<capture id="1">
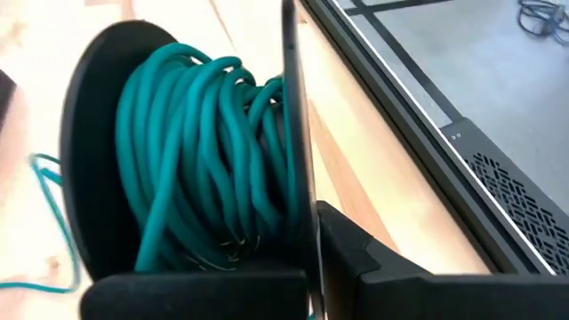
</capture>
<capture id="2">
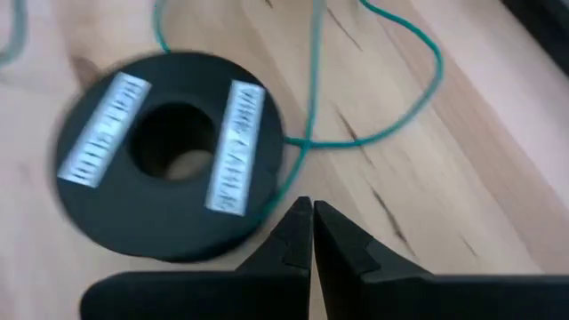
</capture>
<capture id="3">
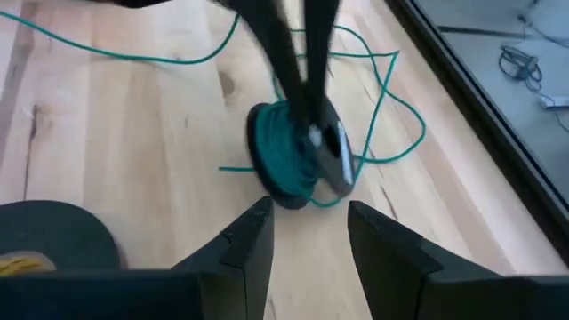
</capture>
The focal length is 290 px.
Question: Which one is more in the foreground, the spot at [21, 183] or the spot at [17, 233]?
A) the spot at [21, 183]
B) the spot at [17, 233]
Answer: B

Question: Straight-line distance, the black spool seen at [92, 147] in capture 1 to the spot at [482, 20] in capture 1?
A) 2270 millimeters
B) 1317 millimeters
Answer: A

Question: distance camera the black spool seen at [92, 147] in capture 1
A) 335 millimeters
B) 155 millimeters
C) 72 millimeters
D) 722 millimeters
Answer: C

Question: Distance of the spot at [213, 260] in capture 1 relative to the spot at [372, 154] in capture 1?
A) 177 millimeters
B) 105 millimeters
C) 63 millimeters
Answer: A

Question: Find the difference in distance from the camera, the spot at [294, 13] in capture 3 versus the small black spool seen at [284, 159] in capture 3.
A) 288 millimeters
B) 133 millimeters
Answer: B

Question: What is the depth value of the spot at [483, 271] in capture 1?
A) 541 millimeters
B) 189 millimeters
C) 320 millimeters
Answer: B

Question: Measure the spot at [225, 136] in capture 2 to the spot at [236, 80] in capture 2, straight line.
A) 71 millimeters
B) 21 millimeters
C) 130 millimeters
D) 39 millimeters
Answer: B

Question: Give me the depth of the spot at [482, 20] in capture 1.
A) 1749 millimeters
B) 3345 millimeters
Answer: A

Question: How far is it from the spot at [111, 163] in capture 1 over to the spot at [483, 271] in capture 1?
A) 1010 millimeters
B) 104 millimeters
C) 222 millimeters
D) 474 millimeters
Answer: C

